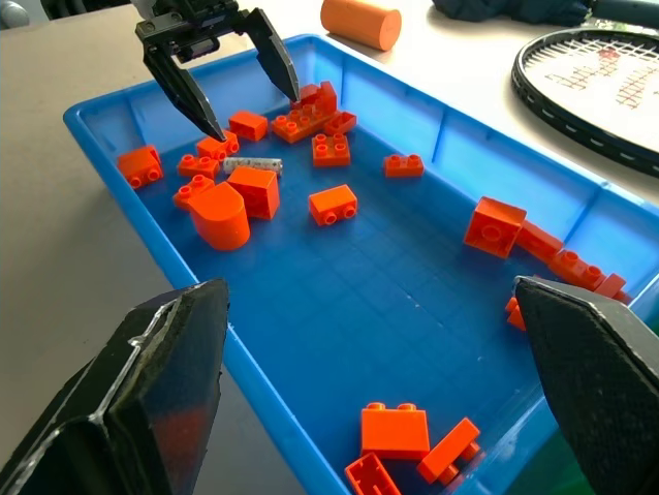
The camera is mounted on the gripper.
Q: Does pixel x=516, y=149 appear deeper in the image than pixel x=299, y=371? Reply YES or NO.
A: YES.
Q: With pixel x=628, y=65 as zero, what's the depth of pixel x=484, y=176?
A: -0.166 meters.
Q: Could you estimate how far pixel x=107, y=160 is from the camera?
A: 0.264 meters.
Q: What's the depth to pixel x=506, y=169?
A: 0.281 meters.
